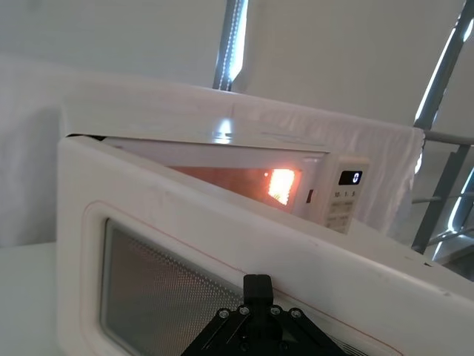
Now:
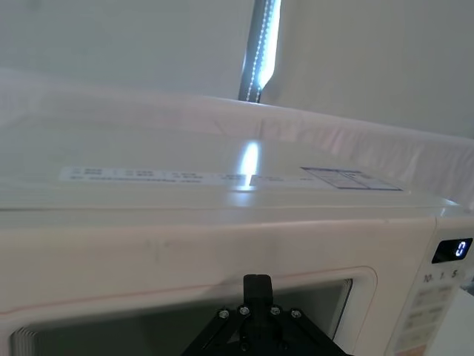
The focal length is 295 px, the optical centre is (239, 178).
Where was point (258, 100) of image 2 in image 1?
[228, 89]
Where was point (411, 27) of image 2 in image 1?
[352, 31]
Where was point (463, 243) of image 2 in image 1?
[357, 174]
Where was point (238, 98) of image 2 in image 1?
[213, 87]
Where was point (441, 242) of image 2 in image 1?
[343, 172]
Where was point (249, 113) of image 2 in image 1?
[222, 99]
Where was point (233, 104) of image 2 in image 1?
[209, 91]
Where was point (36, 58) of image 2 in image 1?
[46, 54]
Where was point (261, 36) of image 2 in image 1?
[230, 37]
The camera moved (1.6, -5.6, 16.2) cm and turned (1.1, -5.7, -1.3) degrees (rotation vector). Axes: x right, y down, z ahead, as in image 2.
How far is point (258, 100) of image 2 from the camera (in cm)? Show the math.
Same point in image 1: (228, 89)
Lens distortion: small
Without the rotation = (228, 89) rotated by (-1.1, 5.7, 1.3) degrees = (259, 95)
Parallax in y = 95 - 100 = -5 px, too small to triangulate
Depth ≈ 76.7 cm
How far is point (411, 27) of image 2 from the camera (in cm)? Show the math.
Same point in image 1: (352, 31)
Lens distortion: small
Without the rotation = (352, 31) rotated by (-1.1, 5.7, 1.3) degrees = (389, 35)
Parallax in x = 389 - 411 = -22 px
Pixels from centre = 389 - 239 = 150 px
Depth = (focal length * move right - pixels from centre * move ahead) / parallax = (295 * 1.6 - 150 * 16.2) / (-22) = (472 - 2430) / (-22) = -1958 / (-22) = 89.0 cm
